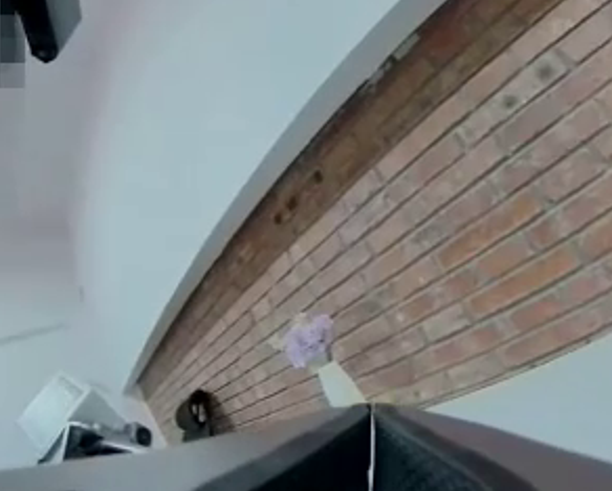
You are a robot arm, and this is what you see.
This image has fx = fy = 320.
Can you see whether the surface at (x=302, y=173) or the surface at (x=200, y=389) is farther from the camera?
It's the surface at (x=200, y=389).

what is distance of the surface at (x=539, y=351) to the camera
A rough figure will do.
Roughly 48 cm from the viewpoint.

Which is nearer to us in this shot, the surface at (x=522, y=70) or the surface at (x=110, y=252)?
It looks like the surface at (x=522, y=70) is nearer.

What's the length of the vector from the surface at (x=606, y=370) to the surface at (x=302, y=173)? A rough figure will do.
Somewhere around 80 cm.

